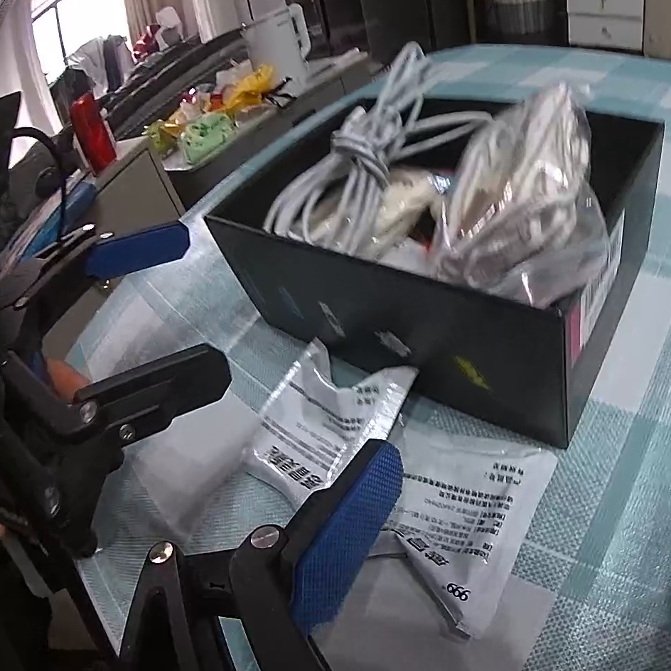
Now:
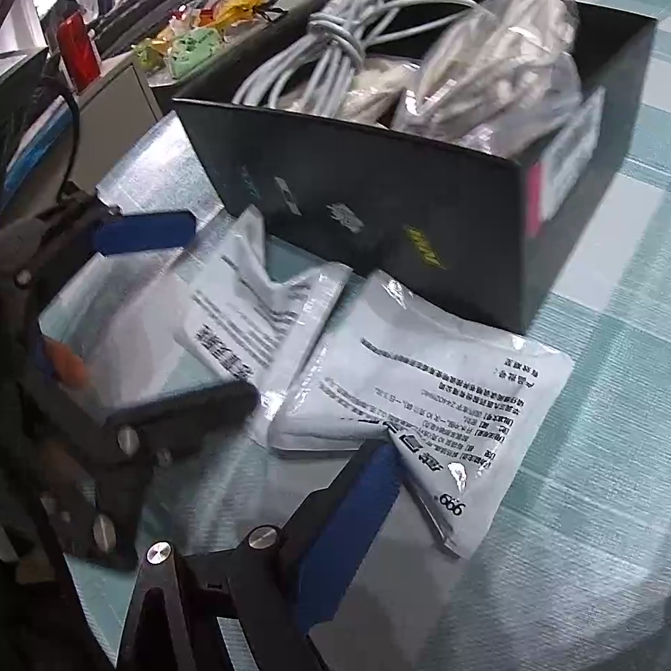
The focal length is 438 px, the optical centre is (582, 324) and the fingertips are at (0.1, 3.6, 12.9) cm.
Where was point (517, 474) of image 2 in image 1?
[573, 567]
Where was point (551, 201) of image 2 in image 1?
[588, 329]
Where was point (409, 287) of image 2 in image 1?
[457, 408]
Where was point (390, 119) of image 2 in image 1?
[425, 241]
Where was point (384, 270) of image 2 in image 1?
[430, 397]
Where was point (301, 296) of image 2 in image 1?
[369, 401]
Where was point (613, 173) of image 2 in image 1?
[635, 271]
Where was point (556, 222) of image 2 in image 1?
[591, 341]
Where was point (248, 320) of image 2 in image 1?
[317, 437]
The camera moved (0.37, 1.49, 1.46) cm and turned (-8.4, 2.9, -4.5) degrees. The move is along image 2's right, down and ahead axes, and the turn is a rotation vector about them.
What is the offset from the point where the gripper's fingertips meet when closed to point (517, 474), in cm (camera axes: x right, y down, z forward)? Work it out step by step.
Same point in image 1: (573, 567)
Lens distortion: significant, but it mostly cancels in the depth
Corrected for the turn = (573, 567) rotated by (8.4, -2.9, 4.5) degrees = (537, 487)
Shift in x = 537 - 517 = 20 px
Pixels from centre = 537 - 582 = -45 px
Depth = (focal length · move right - pixels from centre · move ahead) / shift = (438 · 0.37 - (-45) · 1.46) / 20 = (162.06 - (-65.7)) / 20 = 227.76 / 20 = 11.4 cm
Right of the camera ≈ -1.8 cm
Down from the camera ≈ 4.1 cm
From the fingertips = (right, down, depth) - fingertips = (-1.8, 4.1, 11.4) - (0.1, 3.6, 12.9) = (-1.9, 0.5, -1.5) cm
Between the fingers? yes
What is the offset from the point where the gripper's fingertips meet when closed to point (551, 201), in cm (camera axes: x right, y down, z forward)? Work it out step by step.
Same point in image 1: (588, 329)
Lens distortion: small
Corrected for the turn = (588, 329) rotated by (8.4, -2.9, 4.5) degrees = (568, 264)
Shift in y = 264 - 201 = 63 px
Pixels from centre = 264 - 324 = -60 px
Depth = (focal length · move down - pixels from centre · move ahead) / shift = (438 · 1.49 - (-60) · 1.46) / 63 = (652.62 - (-87.6)) / 63 = 740.22 / 63 = 11.7 cm
Right of the camera = (x - centre x) · depth / focal length = (551 - 582) · 11.7 / 438 = -0.8 cm
Down from the camera = (y - centre y) · depth / focal length = (201 - 324) · 11.7 / 438 = -3.3 cm
From the fingertips = (right, down, depth) - fingertips = (-0.8, -3.3, 11.7) - (0.1, 3.6, 12.9) = (-0.9, -6.9, -1.2) cm
Between the fingers? no
